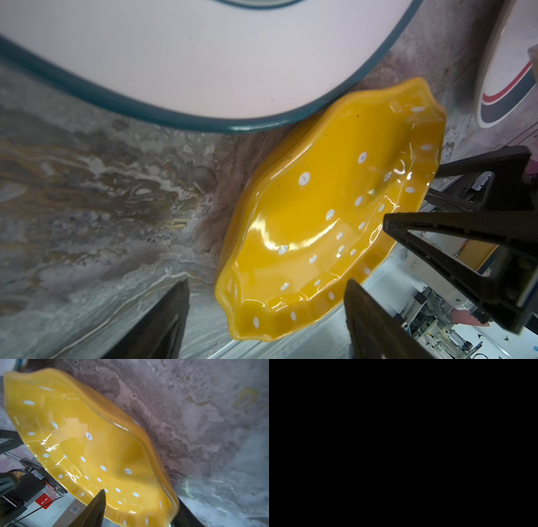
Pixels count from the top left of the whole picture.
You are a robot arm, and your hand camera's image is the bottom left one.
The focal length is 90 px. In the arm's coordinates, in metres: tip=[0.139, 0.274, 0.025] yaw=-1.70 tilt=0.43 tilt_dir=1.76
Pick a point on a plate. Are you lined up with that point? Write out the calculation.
Plate: pixel (87, 446)
Spot straight below the gripper: (138, 485)
Error right in the image ≈ -0.064 m
Error up in the image ≈ 0.032 m
Image right, in the arm's axes = (cos(yaw), sin(yaw)) = (cos(-1.70), sin(-1.70)) = (-0.129, -0.992)
Image up, in the arm's axes = (-sin(yaw), cos(yaw)) = (0.992, -0.129)
Move = error right × image right + error up × image up = -0.064 × (-0.129, -0.992) + 0.032 × (0.992, -0.129) = (0.040, 0.059) m
New position = tip + move = (0.139, 0.274) + (0.040, 0.059) = (0.179, 0.333) m
Distance to move = √(0.040² + 0.059²) = 0.071 m
Lined up (within 0.02 m)? 0.071 ≥ 0.02, so no
